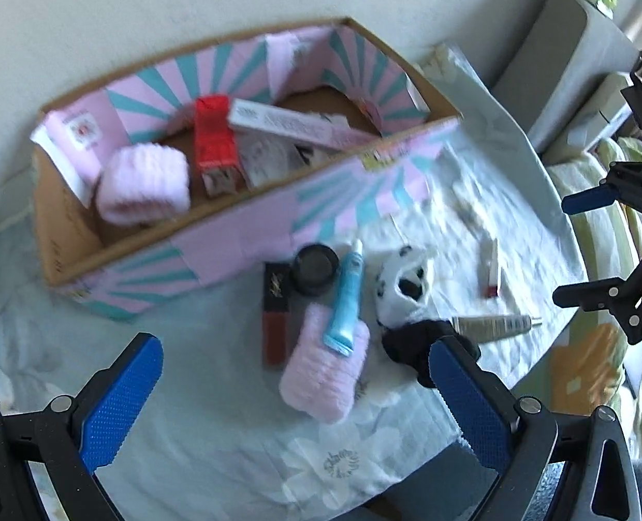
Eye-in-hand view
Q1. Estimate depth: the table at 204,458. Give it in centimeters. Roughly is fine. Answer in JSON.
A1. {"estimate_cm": 20}

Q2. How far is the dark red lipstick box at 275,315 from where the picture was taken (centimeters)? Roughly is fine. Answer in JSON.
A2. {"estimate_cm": 24}

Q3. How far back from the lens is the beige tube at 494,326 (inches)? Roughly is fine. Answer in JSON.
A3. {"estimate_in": 11}

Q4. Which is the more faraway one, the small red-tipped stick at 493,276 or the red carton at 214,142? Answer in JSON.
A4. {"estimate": "small red-tipped stick"}

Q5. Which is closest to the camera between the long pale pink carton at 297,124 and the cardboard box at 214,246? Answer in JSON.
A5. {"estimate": "cardboard box"}

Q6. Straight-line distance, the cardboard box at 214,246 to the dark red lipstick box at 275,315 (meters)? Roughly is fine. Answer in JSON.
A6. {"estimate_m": 0.07}

